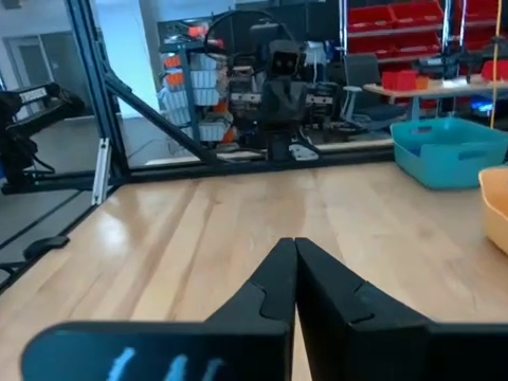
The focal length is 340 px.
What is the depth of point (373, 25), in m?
3.592
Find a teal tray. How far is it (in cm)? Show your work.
Pixel: (447, 147)
Opposite edges: (394, 156), (506, 149)
Span in the image = √((506 - 394)² + (156 - 149)²) = 112 px
Physical span ≈ 18.3 cm
Depth = focal length × physical span / span in the image = 340 × 18.3 / 112 = 55.6 cm
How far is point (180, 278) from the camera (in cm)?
40.2
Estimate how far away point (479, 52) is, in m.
2.439
